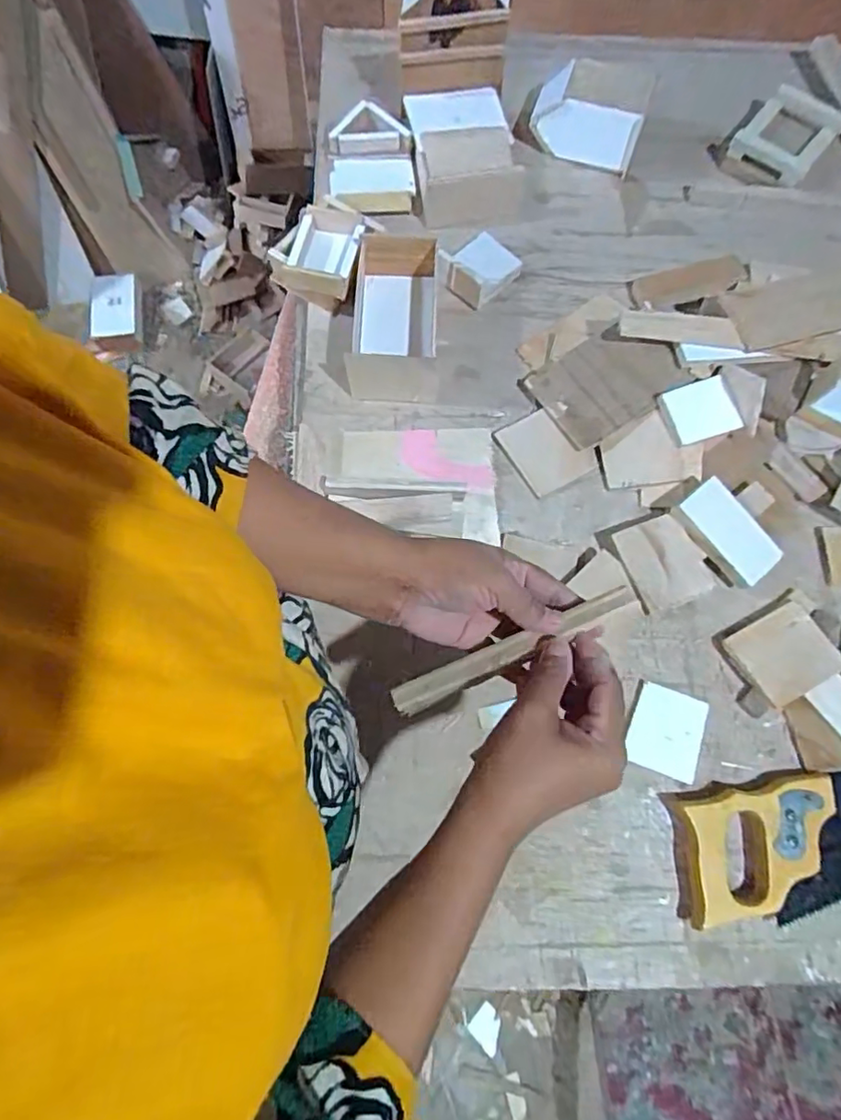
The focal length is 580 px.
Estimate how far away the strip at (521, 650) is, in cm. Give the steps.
Edge pixels: (394, 707), (630, 590)
Physical size ≈ 17.4 cm
Size in pixels = √((630 − 394)² + (707 − 590)²) = 263 px
Depth = focal length × physical size ÷ size in pixels = 580 × 17.4 ÷ 263 = 38.4 cm
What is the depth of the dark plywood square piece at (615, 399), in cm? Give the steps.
Edge pixels: (551, 419), (670, 346)
Physical size ≈ 14.6 cm
Size in pixels = √((670 − 551)² + (419 − 346)²) = 140 px
Depth = focal length × physical size ÷ size in pixels = 580 × 14.6 ÷ 140 = 60.5 cm
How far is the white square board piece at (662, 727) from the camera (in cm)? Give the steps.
Edge pixels: (679, 692), (655, 773)
Physical size ≈ 7.6 cm
Size in pixels = √((679 − 655)² + (773 − 692)²) = 84 px
Depth = focal length × physical size ÷ size in pixels = 580 × 7.6 ÷ 84 = 52.5 cm
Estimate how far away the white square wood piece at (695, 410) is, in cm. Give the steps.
Edge pixels: (666, 424), (732, 400)
Physical size ≈ 7.1 cm
Size in pixels = √((732 − 666)² + (424 − 400)²) = 70 px
Depth = focal length × physical size ÷ size in pixels = 580 × 7.1 ÷ 70 = 58.8 cm
